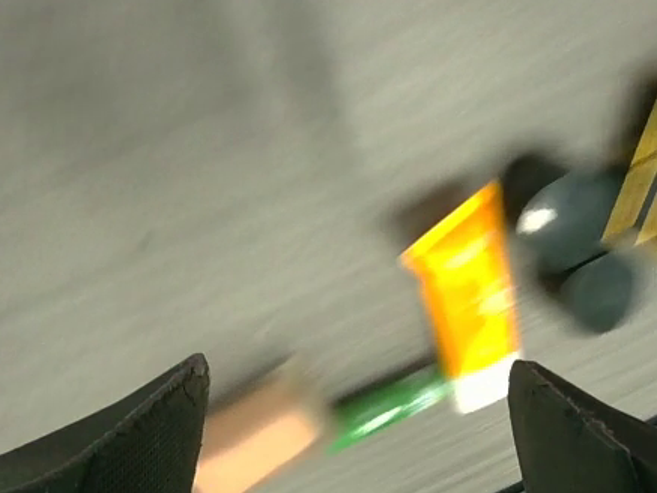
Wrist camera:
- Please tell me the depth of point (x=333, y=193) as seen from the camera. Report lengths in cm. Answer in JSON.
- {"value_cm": 25.3}
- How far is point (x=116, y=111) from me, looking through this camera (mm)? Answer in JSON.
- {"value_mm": 224}
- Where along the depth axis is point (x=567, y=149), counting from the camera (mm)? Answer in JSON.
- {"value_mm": 269}
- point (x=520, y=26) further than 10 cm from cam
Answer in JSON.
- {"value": true}
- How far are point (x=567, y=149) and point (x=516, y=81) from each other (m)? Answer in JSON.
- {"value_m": 0.043}
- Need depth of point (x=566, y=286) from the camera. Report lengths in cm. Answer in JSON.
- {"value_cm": 26.3}
